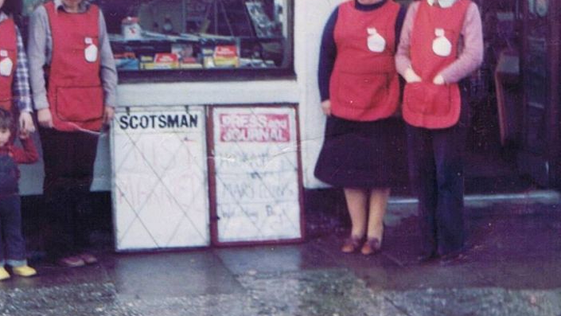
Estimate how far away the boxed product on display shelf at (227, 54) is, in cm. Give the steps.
Opposite edges: (212, 56), (239, 56)
Real size: about 17.9 cm
Apparent size = 239 - 212 = 27 px
Focal length: about 1020 px
Depth = focal length * real size / apparent size = 1020 * 17.9 / 27 = 676.2 cm
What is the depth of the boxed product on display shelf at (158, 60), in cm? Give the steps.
Opposite edges: (141, 61), (179, 61)
Real size: about 25.7 cm
Apparent size = 179 - 141 = 38 px
Depth = focal length * real size / apparent size = 1020 * 25.7 / 38 = 689.8 cm
